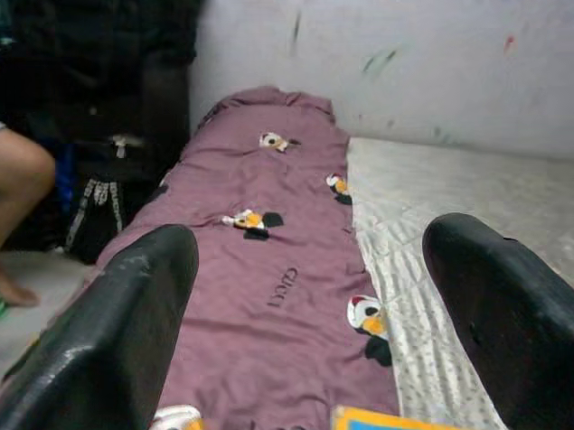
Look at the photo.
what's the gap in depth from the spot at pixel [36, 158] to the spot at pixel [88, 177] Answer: 25.6 cm
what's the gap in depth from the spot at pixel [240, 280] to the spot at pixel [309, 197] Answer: 26.7 cm
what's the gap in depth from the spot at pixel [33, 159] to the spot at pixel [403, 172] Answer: 29.7 cm
